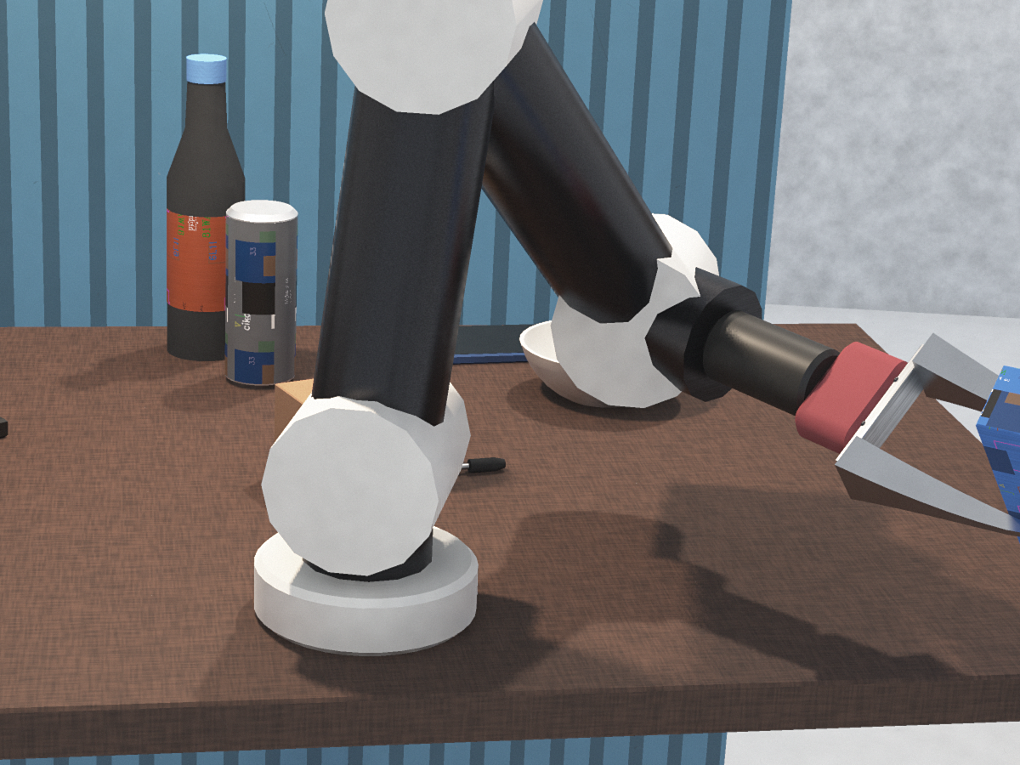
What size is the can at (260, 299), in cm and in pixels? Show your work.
Real size ≈ 14.0 cm
Edge pixels: (259, 388), (262, 200)
Size in pixels = √((262 - 259)² + (388 - 200)²) = 188 px
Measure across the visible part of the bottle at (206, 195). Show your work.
Real size ≈ 23.5 cm
Edge pixels: (206, 54), (206, 360)
Size in pixels = 360 - 54 = 306 px
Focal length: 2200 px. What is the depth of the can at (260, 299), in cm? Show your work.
Depth = focal length · real size / size in pixels = 2200 · 14.0 / 188 = 163.8 cm
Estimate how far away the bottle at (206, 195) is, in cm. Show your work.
Depth = focal length · real size / size in pixels = 2200 · 23.5 / 306 = 169.0 cm
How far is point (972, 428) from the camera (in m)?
4.455
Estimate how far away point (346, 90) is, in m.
2.050
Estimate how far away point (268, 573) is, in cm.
124.3
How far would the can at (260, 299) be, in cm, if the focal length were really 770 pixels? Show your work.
Depth = focal length · real size / size in pixels = 770 · 14.0 / 188 = 57.3 cm
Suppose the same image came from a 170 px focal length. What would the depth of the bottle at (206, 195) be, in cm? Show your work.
Depth = focal length · real size / size in pixels = 170 · 23.5 / 306 = 13.1 cm
